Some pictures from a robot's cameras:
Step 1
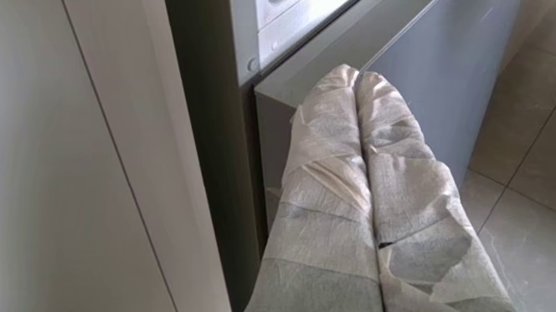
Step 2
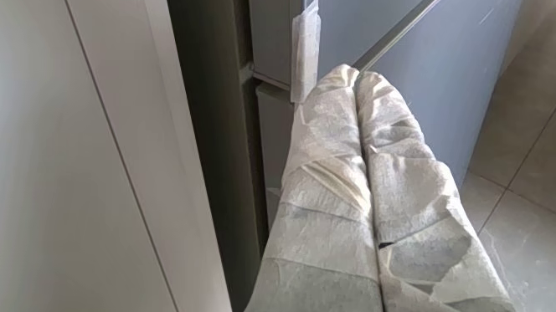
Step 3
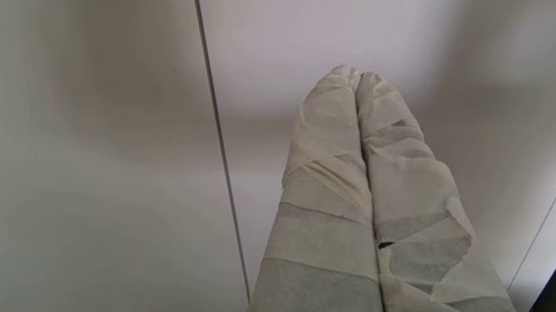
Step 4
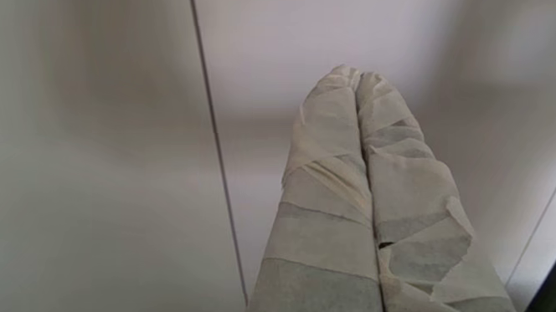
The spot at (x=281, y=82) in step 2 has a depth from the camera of 369 millimetres.
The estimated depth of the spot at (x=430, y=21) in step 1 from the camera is 519 millimetres.
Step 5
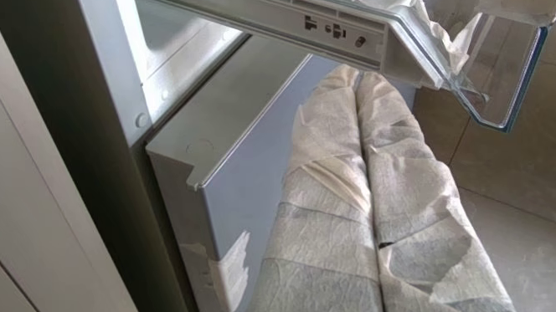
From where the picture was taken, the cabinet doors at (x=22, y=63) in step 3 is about 541 millimetres away.
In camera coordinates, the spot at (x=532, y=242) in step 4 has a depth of 864 millimetres.
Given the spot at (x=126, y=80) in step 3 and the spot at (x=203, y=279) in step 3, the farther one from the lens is the spot at (x=203, y=279) in step 3.
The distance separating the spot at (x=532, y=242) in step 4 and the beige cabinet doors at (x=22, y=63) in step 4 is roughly 766 millimetres.
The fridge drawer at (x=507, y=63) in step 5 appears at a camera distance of 320 millimetres.
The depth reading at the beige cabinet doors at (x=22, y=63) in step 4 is 540 millimetres.
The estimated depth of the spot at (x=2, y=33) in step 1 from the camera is 255 millimetres.
